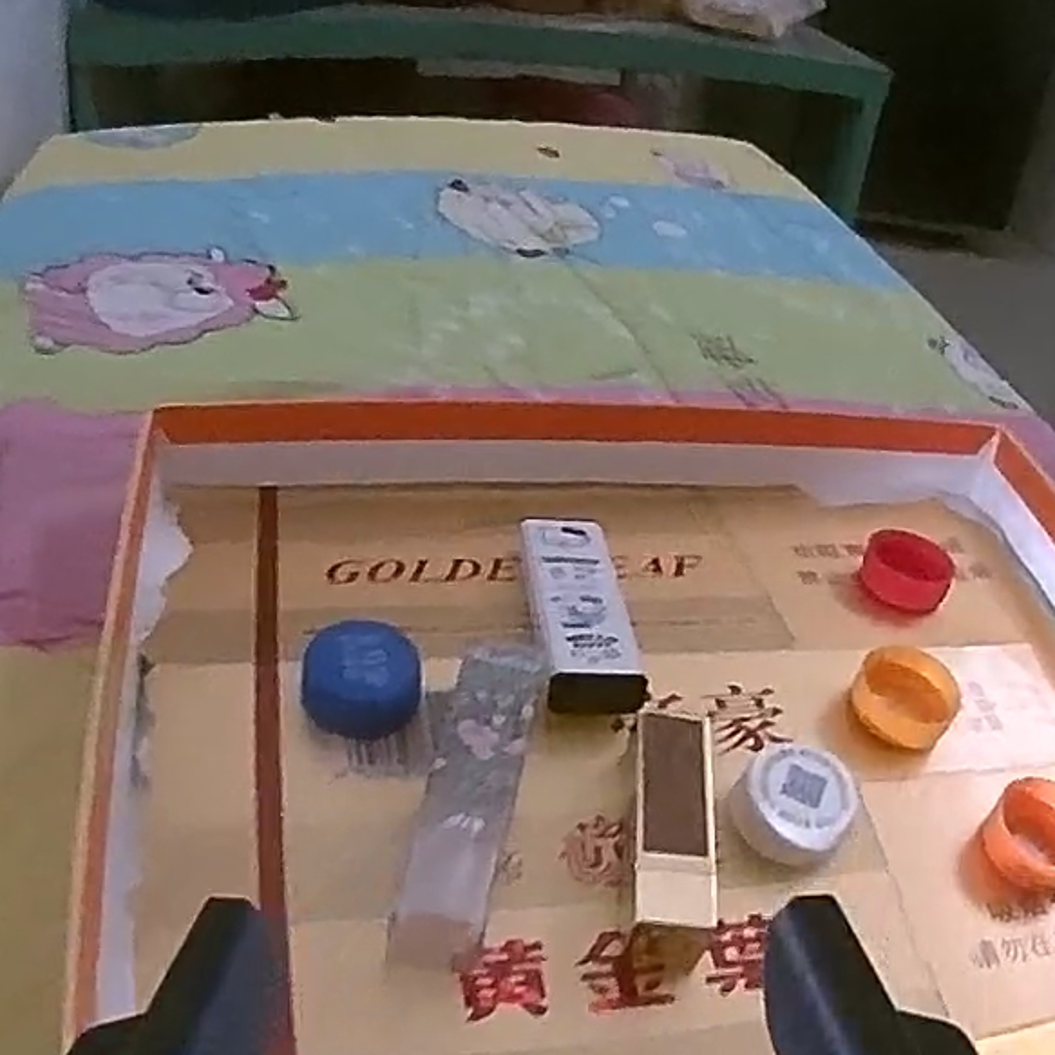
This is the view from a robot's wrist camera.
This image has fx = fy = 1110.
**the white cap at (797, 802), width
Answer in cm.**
2.8

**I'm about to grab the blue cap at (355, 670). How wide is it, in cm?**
2.9

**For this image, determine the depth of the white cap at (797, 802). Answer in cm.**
25.7

